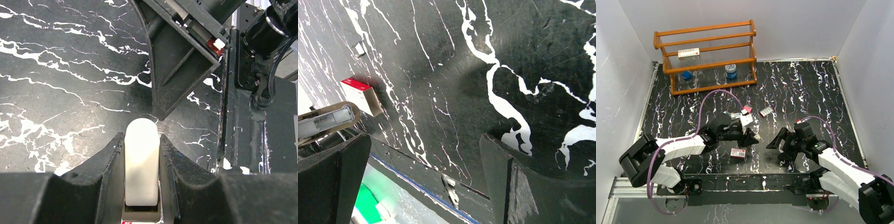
Along the gripper's forward direction, how far do the fingertips have left to the stapler @ 302,128? 1.0 inches.
For the stapler @ 302,128, what's the left/right correction for the gripper? 4.4 inches to the left.
